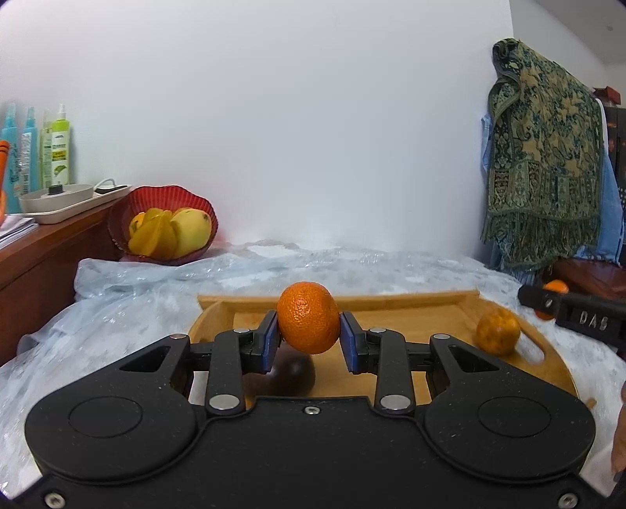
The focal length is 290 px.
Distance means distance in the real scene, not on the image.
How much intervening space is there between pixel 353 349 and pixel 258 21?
2.274ft

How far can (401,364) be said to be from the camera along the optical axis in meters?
0.078

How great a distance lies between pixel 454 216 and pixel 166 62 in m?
0.821

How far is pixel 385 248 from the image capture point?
721 millimetres

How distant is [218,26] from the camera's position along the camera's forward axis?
19.61 inches

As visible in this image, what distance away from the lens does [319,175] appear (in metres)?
0.645

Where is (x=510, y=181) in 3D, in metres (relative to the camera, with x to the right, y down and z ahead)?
(0.513, -0.170, 0.614)

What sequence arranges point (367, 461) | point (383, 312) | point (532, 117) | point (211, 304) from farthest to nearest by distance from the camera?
point (532, 117) > point (383, 312) > point (211, 304) > point (367, 461)

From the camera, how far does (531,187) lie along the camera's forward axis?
56.1 cm

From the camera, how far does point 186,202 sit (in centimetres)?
56.0

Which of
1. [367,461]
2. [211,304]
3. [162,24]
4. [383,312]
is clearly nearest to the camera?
[367,461]

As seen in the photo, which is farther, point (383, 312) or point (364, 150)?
point (364, 150)

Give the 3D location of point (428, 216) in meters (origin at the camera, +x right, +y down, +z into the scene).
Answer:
(0.301, -0.079, 0.709)

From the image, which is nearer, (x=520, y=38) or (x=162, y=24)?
(x=162, y=24)

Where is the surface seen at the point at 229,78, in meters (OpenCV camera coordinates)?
(-0.181, -0.369, 0.548)

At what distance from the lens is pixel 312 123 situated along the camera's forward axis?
1.987ft

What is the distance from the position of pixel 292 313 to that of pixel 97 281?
34.8 cm

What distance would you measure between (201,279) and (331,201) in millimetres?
370

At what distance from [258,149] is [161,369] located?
1.966 feet

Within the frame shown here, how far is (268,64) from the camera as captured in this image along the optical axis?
1.801ft

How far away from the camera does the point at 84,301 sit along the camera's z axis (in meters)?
0.294

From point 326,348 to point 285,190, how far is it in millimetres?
547

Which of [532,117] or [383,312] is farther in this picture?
[532,117]
